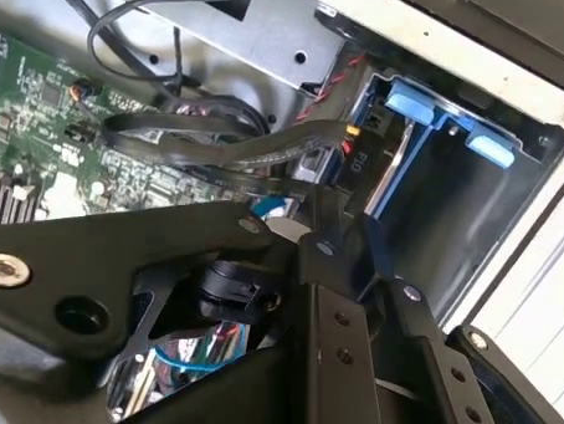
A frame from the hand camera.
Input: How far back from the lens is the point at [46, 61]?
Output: About 323 millimeters.
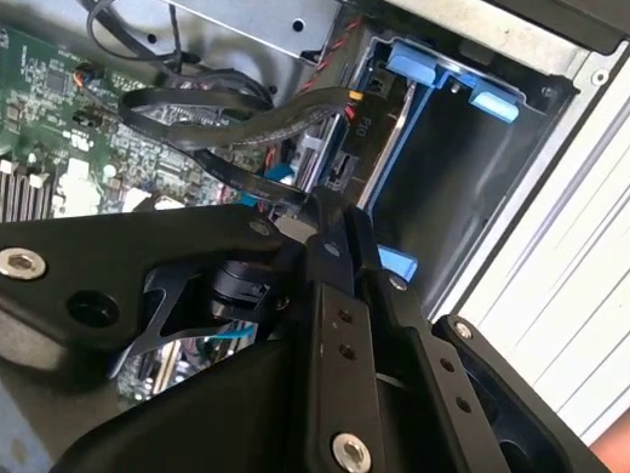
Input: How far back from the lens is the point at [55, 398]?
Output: About 66 millimeters.
